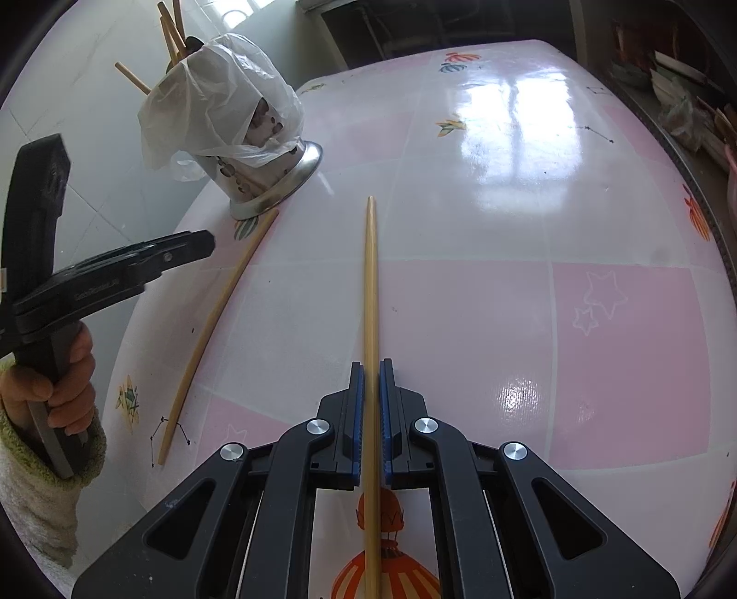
> Estimate the camera's range to the table seen at [506, 299]. Round it. Write numbers in words.
five inches
> How far would I have to move to get from the table seen at [506, 299] to point [465, 110] in a straight line? Round it. Write numbers in words.
eight inches
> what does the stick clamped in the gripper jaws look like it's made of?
wood or bamboo
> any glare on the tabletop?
yes, bright reflections toward the upper right
> hey which is further back, point [583, 171] or point [465, 110]
point [465, 110]
> Figure out whether point [371, 184] or point [271, 346] is nearer the camera.
point [271, 346]
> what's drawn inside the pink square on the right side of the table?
star outlines
